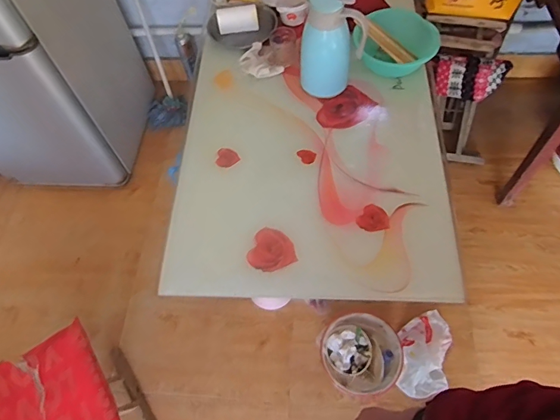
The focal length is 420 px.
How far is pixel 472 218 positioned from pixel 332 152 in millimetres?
817

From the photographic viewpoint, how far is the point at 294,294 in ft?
3.373

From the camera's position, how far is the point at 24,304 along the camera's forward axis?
5.756 feet

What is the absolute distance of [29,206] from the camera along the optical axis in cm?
198.8

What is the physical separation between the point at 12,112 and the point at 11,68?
32.9 cm

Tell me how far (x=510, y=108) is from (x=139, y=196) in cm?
175.4

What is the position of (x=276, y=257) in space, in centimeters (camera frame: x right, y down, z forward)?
(-0.9, 11.9, 106.0)

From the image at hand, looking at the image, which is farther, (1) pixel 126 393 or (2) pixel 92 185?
(2) pixel 92 185

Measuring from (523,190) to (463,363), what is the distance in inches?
29.61

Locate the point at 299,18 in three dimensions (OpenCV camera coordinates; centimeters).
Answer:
(6.7, -65.0, 143.5)

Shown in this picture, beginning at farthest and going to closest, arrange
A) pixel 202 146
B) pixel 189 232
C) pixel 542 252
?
pixel 542 252 → pixel 202 146 → pixel 189 232

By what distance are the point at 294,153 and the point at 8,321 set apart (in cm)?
140.2

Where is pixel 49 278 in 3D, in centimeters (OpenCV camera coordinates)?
(-98.7, 29.2, 181.1)

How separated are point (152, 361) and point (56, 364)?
0.398m

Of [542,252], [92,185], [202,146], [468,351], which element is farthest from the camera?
[92,185]

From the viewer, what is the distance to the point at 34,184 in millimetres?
2002

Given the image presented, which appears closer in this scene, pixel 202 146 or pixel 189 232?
pixel 189 232

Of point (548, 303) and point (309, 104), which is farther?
point (548, 303)

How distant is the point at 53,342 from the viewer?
1.270 m

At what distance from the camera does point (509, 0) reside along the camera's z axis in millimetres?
1451

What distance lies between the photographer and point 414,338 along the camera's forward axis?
1437mm

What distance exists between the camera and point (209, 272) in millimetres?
1056

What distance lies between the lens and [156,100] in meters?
2.101
